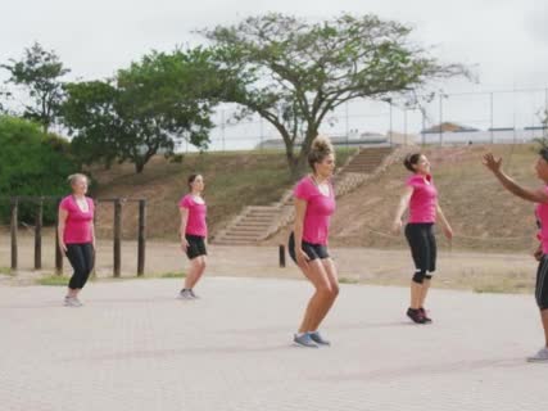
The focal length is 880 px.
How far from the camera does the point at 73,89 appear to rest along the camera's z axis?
48.0m

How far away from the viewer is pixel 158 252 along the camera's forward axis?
2731 cm

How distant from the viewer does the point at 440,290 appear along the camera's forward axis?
13.5m

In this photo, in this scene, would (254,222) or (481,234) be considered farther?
(254,222)

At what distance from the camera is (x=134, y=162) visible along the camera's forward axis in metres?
50.3

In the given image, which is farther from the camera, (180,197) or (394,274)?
(180,197)

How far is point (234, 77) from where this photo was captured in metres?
39.7

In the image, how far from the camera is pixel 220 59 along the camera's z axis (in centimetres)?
4015

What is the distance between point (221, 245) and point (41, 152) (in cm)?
1731

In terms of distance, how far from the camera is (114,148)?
47.5m

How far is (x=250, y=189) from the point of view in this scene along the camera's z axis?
4124 cm

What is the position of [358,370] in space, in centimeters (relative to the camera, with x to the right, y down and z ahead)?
(62, 121, 649)

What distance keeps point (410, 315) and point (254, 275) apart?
27.6ft

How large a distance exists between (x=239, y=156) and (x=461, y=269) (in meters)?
32.0

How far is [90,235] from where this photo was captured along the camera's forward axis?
10.9 metres

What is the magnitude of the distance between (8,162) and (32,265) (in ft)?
82.4

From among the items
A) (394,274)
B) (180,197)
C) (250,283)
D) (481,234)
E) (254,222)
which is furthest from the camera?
(180,197)

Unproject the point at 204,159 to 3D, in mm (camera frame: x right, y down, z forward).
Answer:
(-3988, -2621, 50838)

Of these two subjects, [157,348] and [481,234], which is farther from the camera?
[481,234]

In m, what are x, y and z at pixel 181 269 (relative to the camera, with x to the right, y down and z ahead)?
(-2.08, 1.43, 19.85)

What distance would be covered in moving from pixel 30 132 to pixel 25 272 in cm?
2970

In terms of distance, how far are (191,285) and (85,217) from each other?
1.87 metres

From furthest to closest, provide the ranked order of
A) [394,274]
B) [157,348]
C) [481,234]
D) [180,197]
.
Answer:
[180,197], [481,234], [394,274], [157,348]
